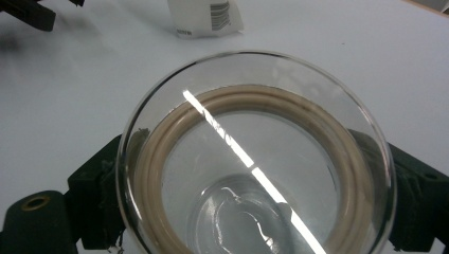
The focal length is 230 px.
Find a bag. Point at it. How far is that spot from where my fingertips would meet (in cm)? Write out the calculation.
Where the fingertips would meet: pixel (242, 140), depth ≈ 11.2 cm
Bag: pixel (204, 16), depth ≈ 24.8 cm
Ahead = object depth − fingertip depth = 24.8 − 11.2 = 13.6 cm
Right of the fingertips ≈ -3.0 cm
Down from the fingertips ≈ -12.6 cm
Distance = √(ahead² + right² + down²) = √(13.6² + (-3.0)² + (-12.6)²) = 18.8 cm
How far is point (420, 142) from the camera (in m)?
0.183
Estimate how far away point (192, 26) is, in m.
0.260
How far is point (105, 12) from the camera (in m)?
0.322
